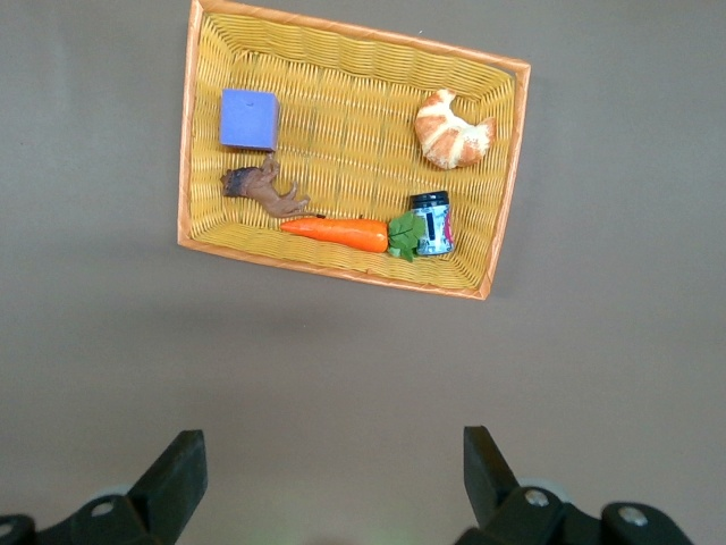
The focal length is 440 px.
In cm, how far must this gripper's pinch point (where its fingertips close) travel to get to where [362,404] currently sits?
49.0

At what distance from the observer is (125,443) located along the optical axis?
0.637m

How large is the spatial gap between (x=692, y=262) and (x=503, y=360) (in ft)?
0.979

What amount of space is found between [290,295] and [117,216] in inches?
10.04

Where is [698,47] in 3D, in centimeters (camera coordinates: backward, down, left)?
(-56.3, -29.3, -43.0)

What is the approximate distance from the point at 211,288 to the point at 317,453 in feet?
0.936

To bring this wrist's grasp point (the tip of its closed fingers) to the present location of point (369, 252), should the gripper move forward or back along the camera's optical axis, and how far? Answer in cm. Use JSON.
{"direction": "forward", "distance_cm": 41.5}

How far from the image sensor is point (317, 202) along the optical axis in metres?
0.588

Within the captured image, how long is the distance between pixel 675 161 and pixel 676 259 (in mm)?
135

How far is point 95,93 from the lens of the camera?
0.559 m

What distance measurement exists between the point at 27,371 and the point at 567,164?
803 millimetres

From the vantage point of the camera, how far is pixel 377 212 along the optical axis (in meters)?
0.592

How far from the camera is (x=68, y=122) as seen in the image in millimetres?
564

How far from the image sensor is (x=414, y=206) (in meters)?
0.559

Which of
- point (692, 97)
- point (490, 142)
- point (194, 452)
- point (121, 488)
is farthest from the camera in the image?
point (121, 488)

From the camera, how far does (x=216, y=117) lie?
539mm

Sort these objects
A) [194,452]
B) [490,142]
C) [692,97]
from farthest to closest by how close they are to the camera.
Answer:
[692,97]
[490,142]
[194,452]

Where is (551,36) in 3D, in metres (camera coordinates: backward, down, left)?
(-0.559, -0.305, -0.239)

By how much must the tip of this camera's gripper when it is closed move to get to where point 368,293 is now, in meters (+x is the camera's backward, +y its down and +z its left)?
(-0.446, -0.033, -0.014)

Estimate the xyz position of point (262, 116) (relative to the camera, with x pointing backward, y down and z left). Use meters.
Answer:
(-0.506, -0.183, 0.119)

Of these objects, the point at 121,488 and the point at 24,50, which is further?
the point at 121,488

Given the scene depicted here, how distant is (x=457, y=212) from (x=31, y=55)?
58.0cm

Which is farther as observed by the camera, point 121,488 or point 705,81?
point 121,488

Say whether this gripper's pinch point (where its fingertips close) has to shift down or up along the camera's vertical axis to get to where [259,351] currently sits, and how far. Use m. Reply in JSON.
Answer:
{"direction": "down", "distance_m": 0.049}

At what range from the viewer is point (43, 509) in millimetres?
652

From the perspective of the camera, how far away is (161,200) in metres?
0.583
